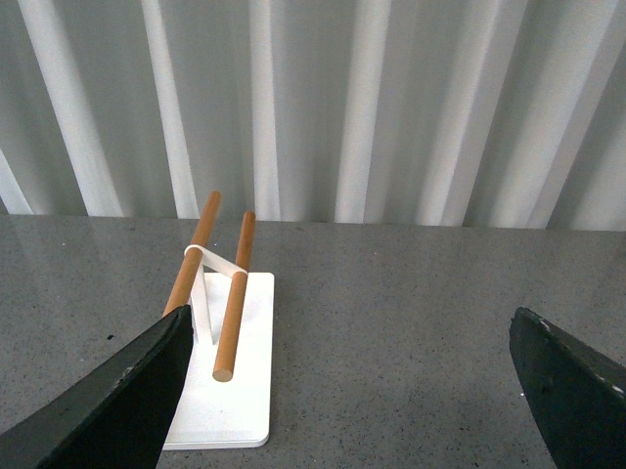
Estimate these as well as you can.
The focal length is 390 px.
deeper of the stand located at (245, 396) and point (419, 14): Point (419, 14).
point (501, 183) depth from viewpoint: 27.8 in.
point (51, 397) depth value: 15.0 in.
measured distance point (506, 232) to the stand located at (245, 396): 22.0 in.
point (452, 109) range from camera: 24.1 in.
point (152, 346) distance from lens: 3.1 in.
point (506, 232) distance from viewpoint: 28.1 in.
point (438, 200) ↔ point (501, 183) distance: 4.9 in.
